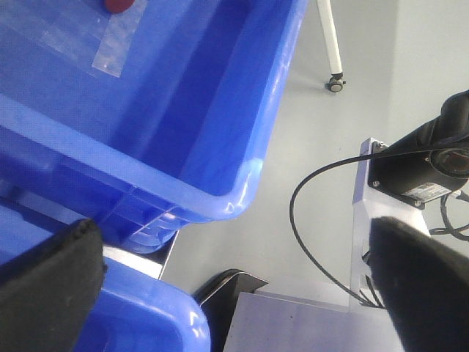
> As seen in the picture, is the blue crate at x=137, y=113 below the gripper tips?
No.
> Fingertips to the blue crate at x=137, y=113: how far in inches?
11.3 inches.
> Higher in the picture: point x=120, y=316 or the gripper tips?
The gripper tips.
